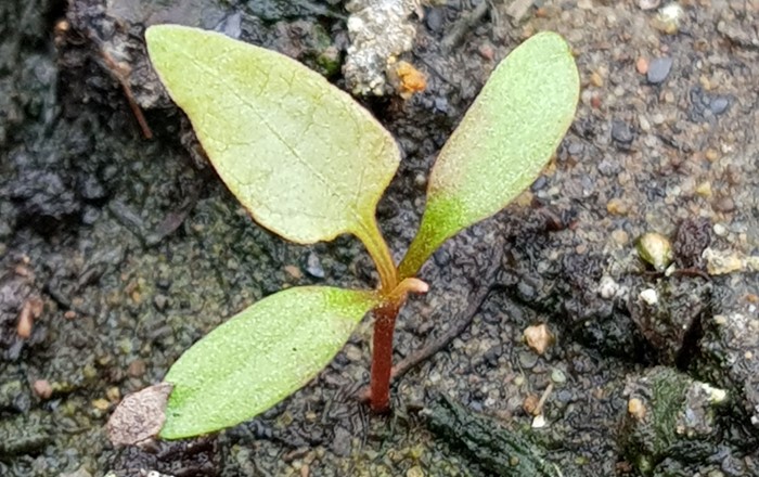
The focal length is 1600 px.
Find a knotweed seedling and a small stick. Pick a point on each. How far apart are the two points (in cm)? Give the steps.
Knotweed seedling: at (331, 197), depth ≈ 7.2 cm
Small stick: at (454, 326), depth ≈ 8.2 cm
Difference across the image ≈ 0.9 cm
Depth difference = 8.2 - 7.2 = 1.0 cm
Total distance = √(difference across the image² + depth difference²) = √(0.9² + 1.0²) = 1.3 cm
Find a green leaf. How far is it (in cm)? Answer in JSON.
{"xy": [278, 133], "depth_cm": 7.0}
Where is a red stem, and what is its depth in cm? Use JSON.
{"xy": [382, 357], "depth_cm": 7.6}
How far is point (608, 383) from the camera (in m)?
0.08
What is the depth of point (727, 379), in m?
0.08
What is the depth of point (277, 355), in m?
0.07
